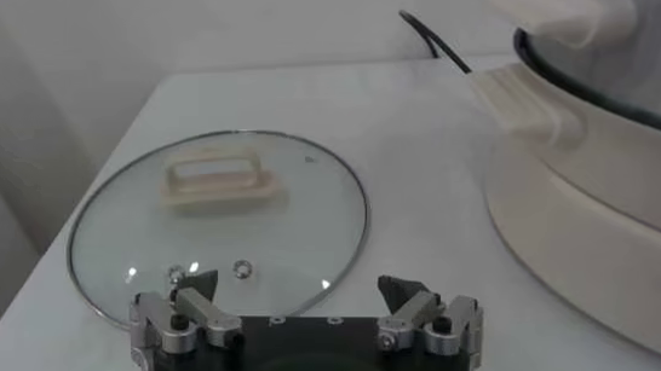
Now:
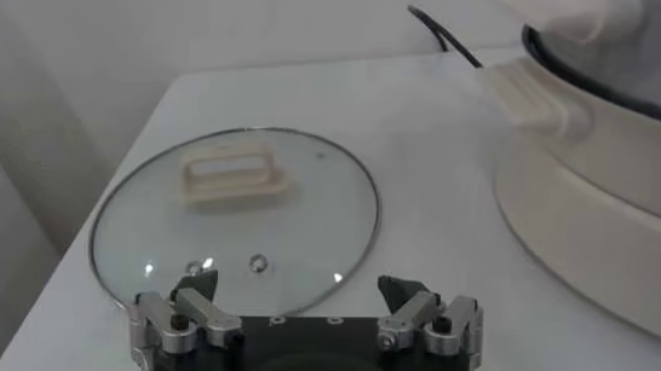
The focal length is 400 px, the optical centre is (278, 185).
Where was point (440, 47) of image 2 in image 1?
[430, 53]
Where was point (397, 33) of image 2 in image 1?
[388, 38]
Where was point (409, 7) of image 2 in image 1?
[401, 12]
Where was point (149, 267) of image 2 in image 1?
[132, 271]
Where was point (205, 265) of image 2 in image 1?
[191, 269]
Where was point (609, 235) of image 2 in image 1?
[600, 244]
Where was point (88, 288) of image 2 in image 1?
[65, 293]
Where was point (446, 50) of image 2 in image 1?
[436, 55]
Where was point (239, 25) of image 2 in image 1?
[228, 27]
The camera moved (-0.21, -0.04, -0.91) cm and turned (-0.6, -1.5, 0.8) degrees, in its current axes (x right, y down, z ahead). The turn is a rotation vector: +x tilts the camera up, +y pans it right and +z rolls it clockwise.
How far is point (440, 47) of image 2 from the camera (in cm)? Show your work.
Match in image 1: (430, 53)
Lens distortion: small
Without the rotation = (430, 53) rotated by (0.6, 1.5, -0.8) degrees = (441, 45)
Parallax in y = 45 − 47 = -2 px, too small to triangulate
Estimated depth ≈ 64.5 cm
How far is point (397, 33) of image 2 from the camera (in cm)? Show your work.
Match in image 1: (388, 38)
Lens distortion: small
Without the rotation = (388, 38) rotated by (0.6, 1.5, -0.8) degrees = (398, 30)
Parallax in y = 30 − 33 = -3 px, too small to triangulate
Estimated depth ≈ 63.1 cm
